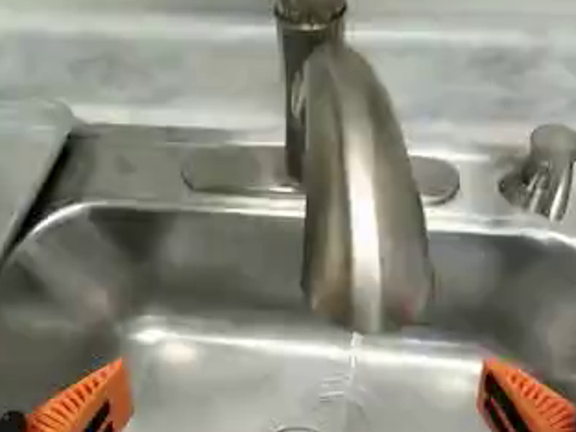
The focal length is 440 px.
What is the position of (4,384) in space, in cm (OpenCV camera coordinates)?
(-25.9, 15.5, 39.4)

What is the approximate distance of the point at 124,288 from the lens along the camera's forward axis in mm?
519

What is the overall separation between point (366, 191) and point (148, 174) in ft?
1.091

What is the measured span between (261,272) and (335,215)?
318mm

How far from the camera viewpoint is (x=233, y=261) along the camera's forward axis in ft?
1.524

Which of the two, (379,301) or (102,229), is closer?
(379,301)

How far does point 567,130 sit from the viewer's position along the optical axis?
0.359m

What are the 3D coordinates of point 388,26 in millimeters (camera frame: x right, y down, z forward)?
(88, -163, 404)

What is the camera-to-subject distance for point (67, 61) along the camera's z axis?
46.7cm

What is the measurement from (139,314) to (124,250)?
0.108 metres

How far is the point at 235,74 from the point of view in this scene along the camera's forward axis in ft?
1.473

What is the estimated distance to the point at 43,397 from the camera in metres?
0.423

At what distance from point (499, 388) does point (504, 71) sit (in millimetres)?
335

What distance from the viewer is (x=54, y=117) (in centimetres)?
47.6

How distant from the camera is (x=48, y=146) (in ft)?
1.538

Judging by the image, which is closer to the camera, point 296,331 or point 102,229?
point 102,229

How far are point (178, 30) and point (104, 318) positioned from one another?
320 mm

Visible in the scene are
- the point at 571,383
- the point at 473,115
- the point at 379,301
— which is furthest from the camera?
the point at 473,115

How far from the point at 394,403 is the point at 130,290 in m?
0.335

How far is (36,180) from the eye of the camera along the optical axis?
0.427 meters

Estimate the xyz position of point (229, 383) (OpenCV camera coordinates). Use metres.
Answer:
(-0.070, 0.200, 0.510)

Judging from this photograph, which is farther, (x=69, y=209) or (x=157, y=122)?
(x=157, y=122)

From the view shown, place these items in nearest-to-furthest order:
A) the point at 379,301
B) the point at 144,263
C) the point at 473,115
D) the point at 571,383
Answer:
the point at 379,301 → the point at 571,383 → the point at 473,115 → the point at 144,263
